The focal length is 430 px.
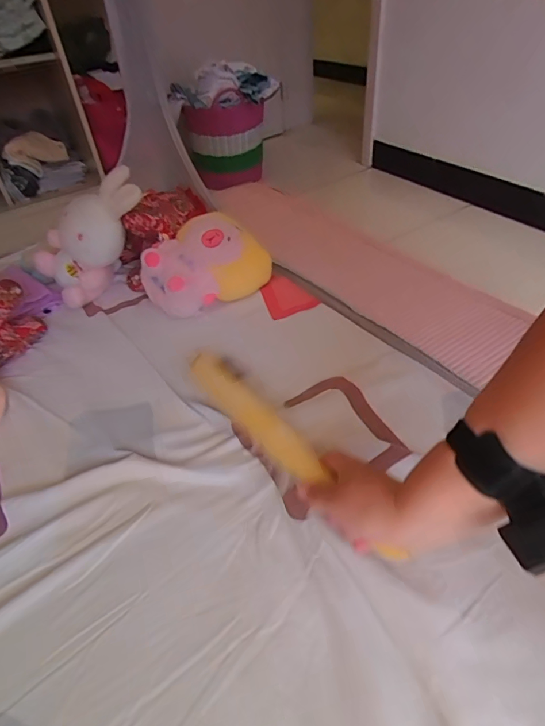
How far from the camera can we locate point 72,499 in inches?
19.69

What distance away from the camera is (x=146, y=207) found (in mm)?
829

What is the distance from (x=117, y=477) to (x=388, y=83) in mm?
1721

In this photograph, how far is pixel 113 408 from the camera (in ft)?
1.988

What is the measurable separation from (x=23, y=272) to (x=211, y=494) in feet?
2.048

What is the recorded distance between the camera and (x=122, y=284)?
830mm

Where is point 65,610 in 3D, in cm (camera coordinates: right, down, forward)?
(-20.4, 24.4, 42.1)

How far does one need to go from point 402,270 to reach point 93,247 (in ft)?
1.803

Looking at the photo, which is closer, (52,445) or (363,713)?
(363,713)

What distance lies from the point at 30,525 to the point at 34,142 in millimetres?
1630

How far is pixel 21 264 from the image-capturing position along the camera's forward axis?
859 mm

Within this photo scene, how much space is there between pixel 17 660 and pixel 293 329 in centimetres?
51.3

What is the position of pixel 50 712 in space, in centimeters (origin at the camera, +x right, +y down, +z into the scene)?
(-19.0, 29.9, 36.5)

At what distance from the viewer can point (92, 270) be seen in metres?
0.739

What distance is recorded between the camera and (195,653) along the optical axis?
0.389 m

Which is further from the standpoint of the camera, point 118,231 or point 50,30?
point 50,30

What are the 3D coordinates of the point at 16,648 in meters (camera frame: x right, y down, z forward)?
(-0.238, 0.265, 0.397)

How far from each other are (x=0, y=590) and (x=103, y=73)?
195.5 cm

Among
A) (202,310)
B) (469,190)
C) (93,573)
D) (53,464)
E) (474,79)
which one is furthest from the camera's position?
(469,190)

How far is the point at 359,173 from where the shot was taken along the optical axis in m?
1.831

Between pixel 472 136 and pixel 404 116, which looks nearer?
pixel 472 136

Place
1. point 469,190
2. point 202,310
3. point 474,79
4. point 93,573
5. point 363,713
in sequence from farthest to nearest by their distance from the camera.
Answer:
point 469,190
point 474,79
point 202,310
point 93,573
point 363,713

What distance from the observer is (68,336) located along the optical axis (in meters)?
0.719
